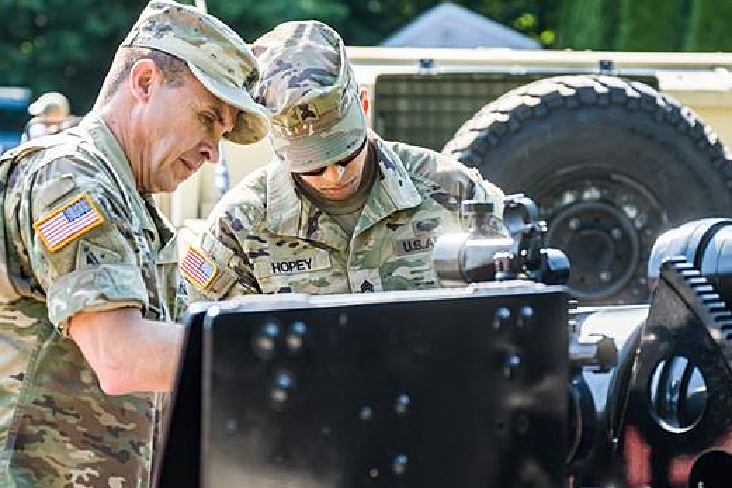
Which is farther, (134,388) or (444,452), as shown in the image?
(134,388)

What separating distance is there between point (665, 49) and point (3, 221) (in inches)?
1009

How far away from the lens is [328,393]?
211cm

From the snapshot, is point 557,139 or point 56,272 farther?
point 557,139

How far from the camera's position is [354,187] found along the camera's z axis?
4.31m

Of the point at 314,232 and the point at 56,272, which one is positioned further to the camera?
the point at 314,232

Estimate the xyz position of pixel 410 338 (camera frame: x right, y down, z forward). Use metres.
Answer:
(0.05, 0.11, 2.17)

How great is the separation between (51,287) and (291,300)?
78 cm

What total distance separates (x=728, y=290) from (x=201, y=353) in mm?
875

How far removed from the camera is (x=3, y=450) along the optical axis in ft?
9.52

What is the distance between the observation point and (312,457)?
210 cm

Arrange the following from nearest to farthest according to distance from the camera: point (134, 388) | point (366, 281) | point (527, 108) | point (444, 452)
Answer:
point (444, 452) < point (134, 388) < point (366, 281) < point (527, 108)

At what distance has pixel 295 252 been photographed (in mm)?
4354

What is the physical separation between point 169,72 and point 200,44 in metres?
0.07

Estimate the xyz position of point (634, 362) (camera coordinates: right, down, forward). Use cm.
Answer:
(40, 18, 279)

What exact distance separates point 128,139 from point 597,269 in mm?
4840

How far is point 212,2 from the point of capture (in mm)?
28523

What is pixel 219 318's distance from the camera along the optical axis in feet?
6.70

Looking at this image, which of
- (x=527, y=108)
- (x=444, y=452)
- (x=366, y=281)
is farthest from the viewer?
(x=527, y=108)

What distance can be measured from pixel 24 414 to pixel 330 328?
0.96 m

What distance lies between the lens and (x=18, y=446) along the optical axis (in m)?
2.91

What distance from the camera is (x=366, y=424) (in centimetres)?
214

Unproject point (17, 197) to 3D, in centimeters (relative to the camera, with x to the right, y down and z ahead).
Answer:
(-54, -7, 291)
